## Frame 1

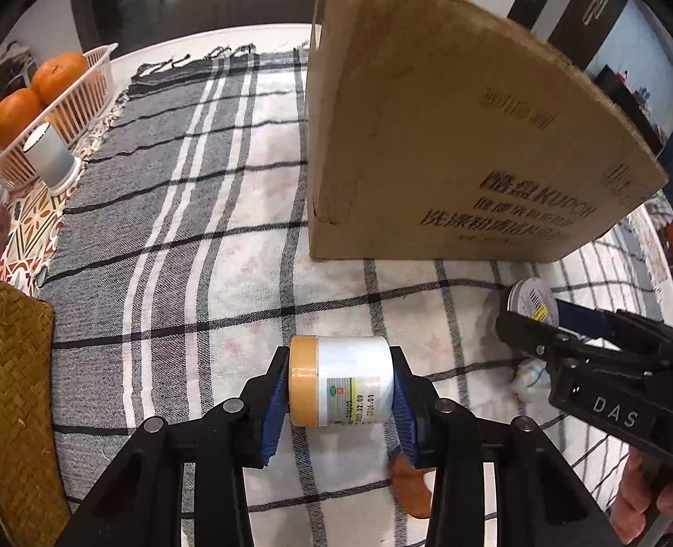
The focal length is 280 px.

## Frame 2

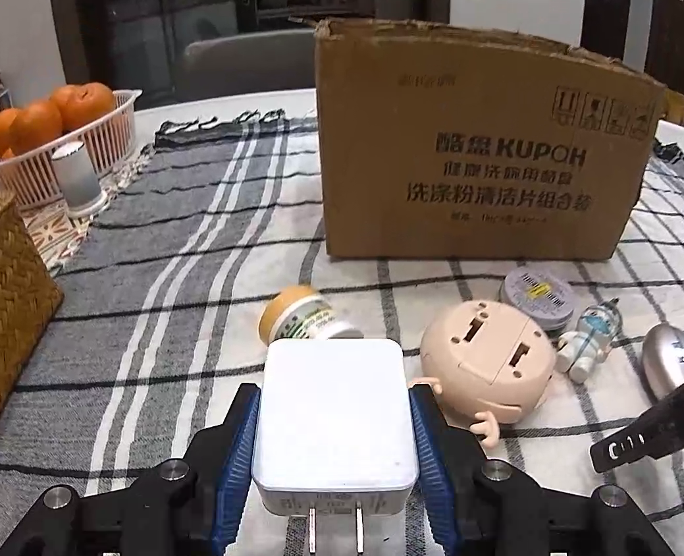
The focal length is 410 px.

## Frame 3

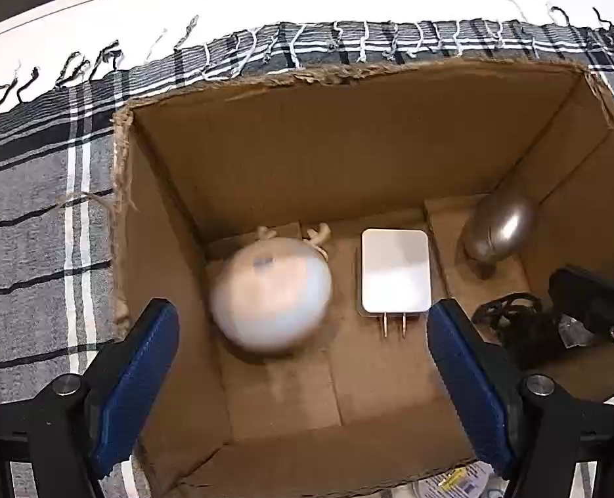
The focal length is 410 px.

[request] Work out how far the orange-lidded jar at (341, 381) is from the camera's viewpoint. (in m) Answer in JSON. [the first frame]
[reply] {"estimate_m": 0.092}
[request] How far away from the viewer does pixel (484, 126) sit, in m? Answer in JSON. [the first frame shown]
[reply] {"estimate_m": 0.073}
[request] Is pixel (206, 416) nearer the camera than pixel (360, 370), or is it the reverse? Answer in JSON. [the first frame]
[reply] {"estimate": "pixel (206, 416)"}
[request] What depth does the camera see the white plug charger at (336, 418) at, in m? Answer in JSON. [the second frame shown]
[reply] {"estimate_m": 0.105}
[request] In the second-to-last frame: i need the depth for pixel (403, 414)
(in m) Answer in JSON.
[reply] {"estimate_m": 0.106}
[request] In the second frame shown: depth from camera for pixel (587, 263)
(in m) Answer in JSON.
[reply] {"estimate_m": 0.278}
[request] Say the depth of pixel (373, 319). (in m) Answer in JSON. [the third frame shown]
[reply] {"estimate_m": 0.257}
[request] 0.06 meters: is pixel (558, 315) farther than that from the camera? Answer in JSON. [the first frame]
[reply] {"estimate": true}
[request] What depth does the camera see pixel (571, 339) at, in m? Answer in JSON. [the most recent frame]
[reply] {"estimate_m": 0.184}
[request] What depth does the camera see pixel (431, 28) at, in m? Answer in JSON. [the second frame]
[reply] {"estimate_m": 0.293}
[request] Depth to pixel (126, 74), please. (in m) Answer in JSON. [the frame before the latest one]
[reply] {"estimate_m": 1.411}
